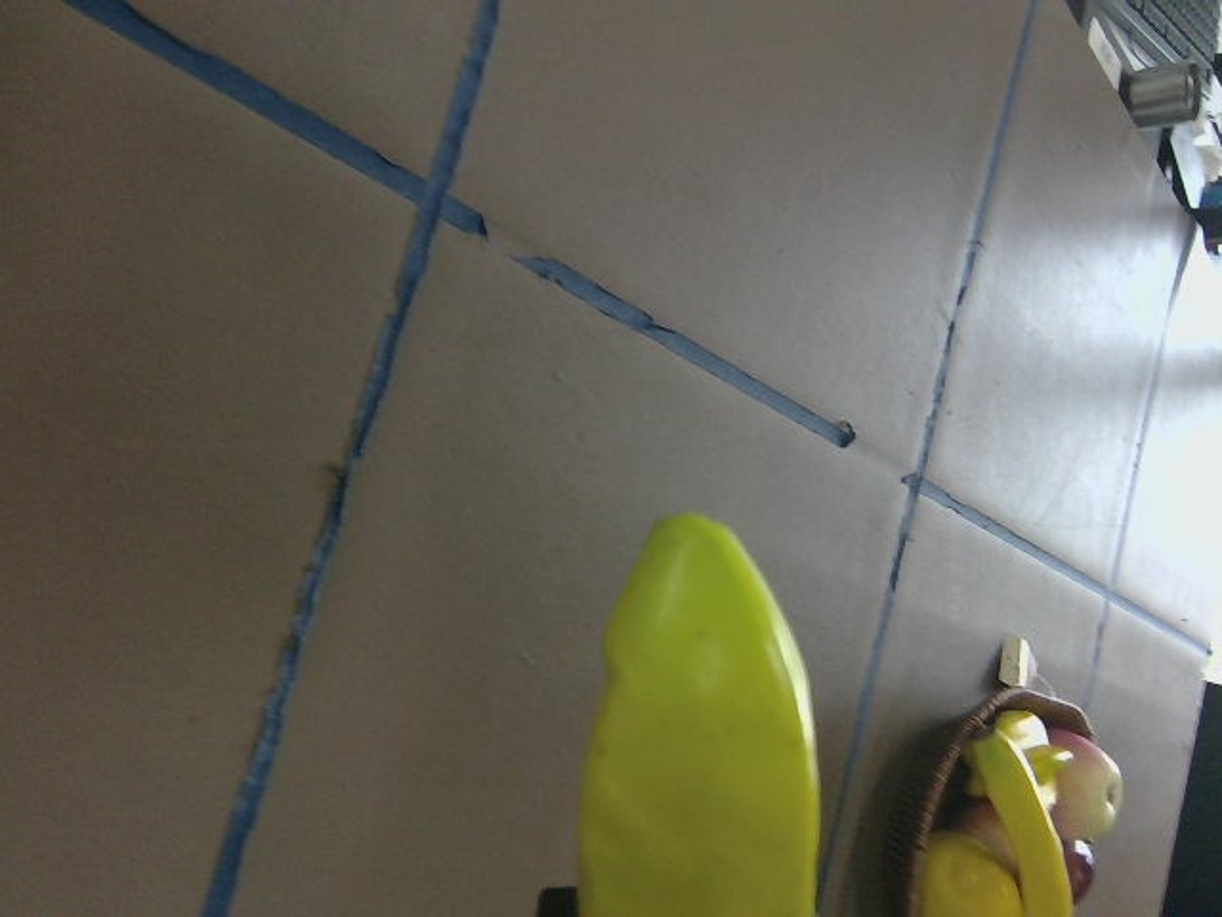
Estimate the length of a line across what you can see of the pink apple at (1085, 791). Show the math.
True size: about 7.6 cm
Edges: (1084, 737), (1087, 838)
Apparent size = sqrt((1087 - 1084)^2 + (838 - 737)^2) = 101 px
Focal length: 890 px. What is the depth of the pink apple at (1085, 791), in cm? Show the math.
Depth = focal length * true size / apparent size = 890 * 7.6 / 101 = 67.0 cm
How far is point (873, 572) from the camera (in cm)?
58.2
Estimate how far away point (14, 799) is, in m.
0.271
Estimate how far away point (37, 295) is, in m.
0.261
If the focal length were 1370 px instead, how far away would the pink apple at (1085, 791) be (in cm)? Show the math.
Depth = focal length * true size / apparent size = 1370 * 7.6 / 101 = 103.1 cm
